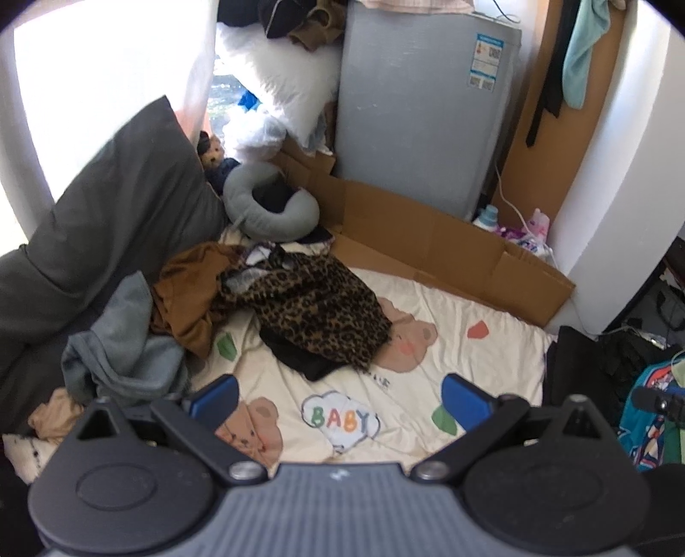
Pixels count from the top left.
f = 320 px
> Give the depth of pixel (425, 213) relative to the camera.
roughly 809 millimeters
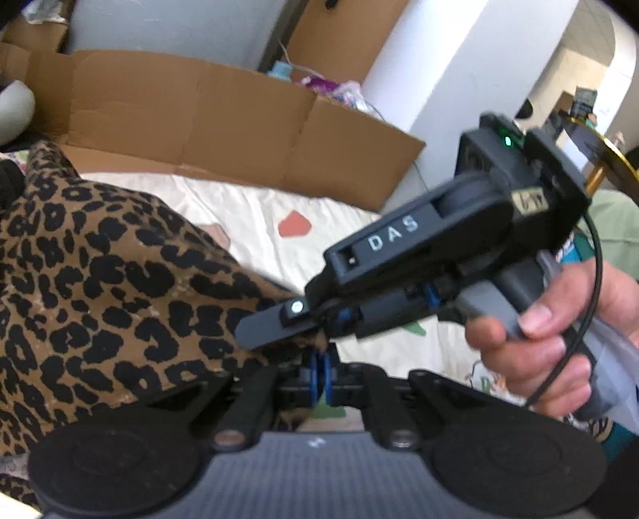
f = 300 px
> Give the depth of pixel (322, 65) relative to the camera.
roughly 615 millimeters
